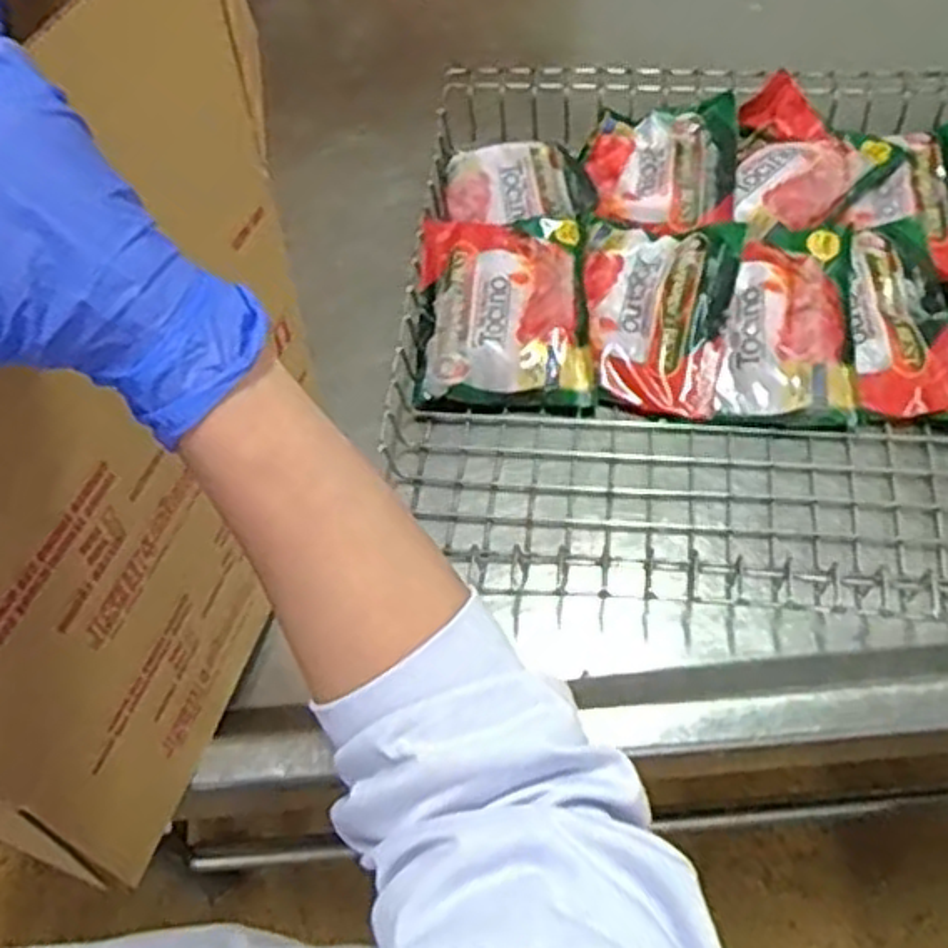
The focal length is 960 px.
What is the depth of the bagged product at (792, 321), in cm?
65.0
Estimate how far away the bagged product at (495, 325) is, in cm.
68.5
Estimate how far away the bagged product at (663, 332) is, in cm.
67.1
